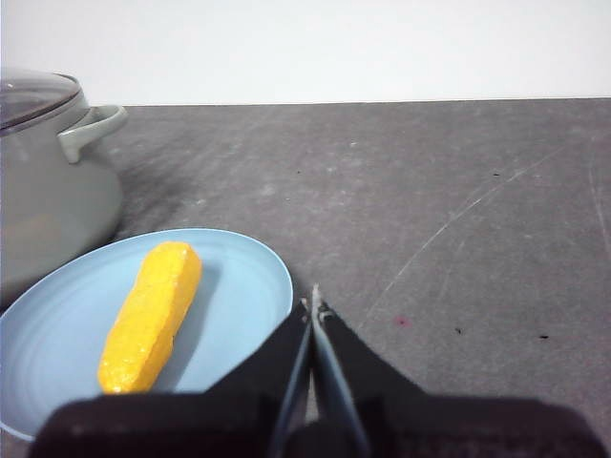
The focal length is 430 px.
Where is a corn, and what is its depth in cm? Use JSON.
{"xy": [136, 353], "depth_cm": 24.6}
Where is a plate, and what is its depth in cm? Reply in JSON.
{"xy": [53, 331], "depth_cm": 30.6}
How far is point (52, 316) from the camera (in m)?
0.316
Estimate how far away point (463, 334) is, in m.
0.286
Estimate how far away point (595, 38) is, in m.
0.633
